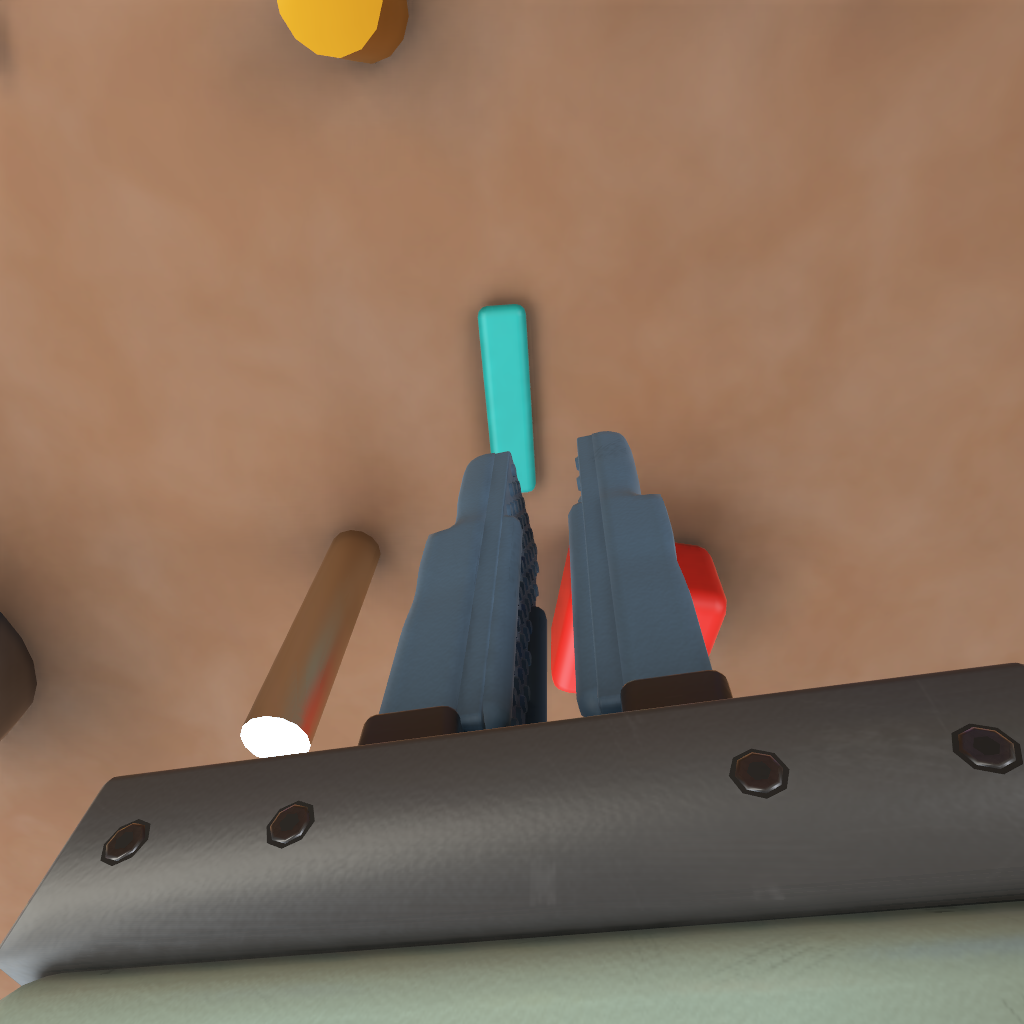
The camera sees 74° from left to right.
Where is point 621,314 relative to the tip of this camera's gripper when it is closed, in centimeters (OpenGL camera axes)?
(2.2, 5.4, -4.3)

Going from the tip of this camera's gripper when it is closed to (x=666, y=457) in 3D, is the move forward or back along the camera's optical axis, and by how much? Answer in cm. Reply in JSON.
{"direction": "forward", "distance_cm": 6.7}

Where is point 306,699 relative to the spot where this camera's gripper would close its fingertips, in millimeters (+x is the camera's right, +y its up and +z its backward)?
(-64, -53, -24)

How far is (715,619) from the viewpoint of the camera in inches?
8.28

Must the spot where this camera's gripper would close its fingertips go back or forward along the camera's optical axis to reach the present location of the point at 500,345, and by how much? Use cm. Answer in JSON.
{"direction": "forward", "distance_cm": 4.4}

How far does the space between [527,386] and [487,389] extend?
0.01 metres

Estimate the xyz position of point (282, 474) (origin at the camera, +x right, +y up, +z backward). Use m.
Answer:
(-0.078, 0.013, -0.230)

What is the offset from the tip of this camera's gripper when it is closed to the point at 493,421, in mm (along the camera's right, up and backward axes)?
(-16, 25, -57)

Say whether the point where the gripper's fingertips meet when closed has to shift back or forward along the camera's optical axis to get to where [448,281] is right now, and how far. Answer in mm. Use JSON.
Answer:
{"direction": "forward", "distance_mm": 41}

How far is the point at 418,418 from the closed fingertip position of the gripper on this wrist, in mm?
80

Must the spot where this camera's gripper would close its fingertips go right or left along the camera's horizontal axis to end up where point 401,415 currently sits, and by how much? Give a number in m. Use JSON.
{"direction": "left", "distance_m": 0.045}

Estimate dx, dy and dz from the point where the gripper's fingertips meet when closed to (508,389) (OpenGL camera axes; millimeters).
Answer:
(-11, 34, -51)

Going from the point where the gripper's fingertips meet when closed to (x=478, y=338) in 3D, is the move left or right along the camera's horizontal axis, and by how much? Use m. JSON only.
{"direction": "left", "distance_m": 0.020}

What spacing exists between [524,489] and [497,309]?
2.33 inches

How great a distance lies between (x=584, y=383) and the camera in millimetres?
208

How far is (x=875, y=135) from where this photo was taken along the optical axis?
17.0cm

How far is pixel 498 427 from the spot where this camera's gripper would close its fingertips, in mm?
63

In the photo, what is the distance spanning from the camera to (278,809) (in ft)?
0.22

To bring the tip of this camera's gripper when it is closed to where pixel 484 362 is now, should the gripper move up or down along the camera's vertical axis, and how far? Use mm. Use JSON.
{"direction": "up", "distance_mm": 41}
